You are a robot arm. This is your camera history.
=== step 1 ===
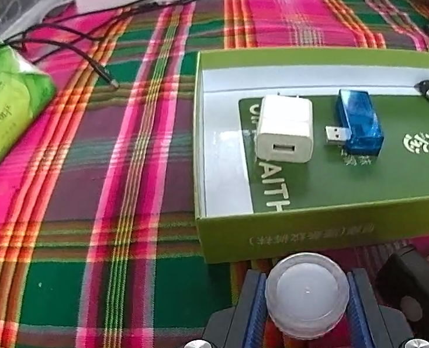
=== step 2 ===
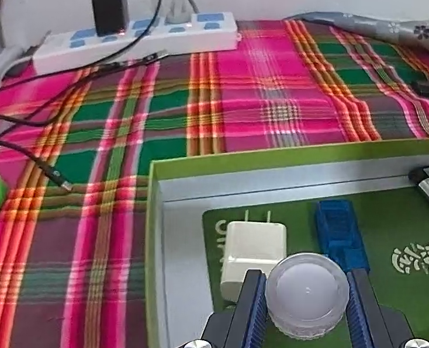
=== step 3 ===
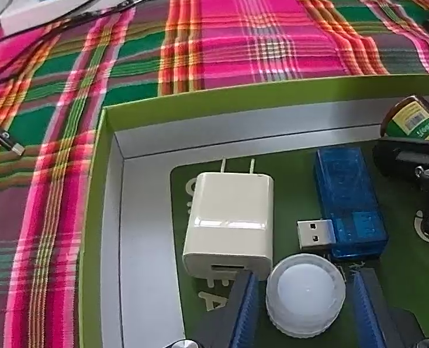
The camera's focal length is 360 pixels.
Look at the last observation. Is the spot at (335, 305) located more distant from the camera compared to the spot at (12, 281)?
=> nope
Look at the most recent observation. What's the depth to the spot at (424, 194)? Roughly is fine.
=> 9 cm
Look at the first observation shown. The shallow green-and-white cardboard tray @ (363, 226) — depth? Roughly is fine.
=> 15 cm
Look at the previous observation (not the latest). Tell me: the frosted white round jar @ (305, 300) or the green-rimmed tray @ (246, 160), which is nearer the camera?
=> the frosted white round jar
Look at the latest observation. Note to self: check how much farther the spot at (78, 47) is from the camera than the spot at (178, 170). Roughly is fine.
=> 11 cm
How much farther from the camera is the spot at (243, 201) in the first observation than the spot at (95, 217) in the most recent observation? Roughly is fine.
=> 6 cm
